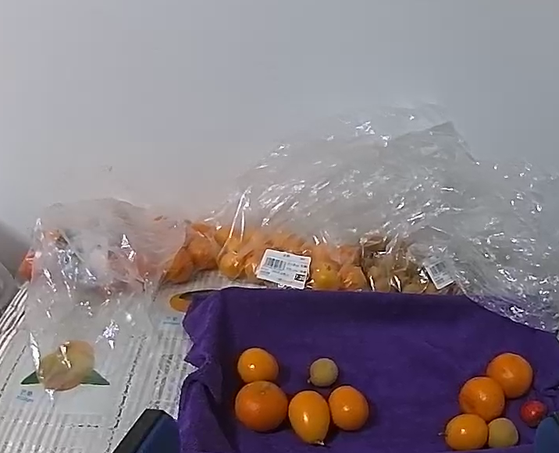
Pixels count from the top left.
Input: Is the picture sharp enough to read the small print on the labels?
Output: No, the image is a bit soft and the small print is not legible.
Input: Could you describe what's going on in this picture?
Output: Several orange fruits, a couple of small brownish ones and a small red one sit in two groups on a purple cloth. Behind them are clear plastic bags holding more fruit, some with white labels, in front of a plain pale wall. A light surface with printed fruit pictures shows on the left.
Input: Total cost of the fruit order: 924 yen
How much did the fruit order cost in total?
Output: 924 yen
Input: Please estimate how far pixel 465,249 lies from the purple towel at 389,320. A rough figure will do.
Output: 5 inches
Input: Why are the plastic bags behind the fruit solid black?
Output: They aren't black; they're clear.
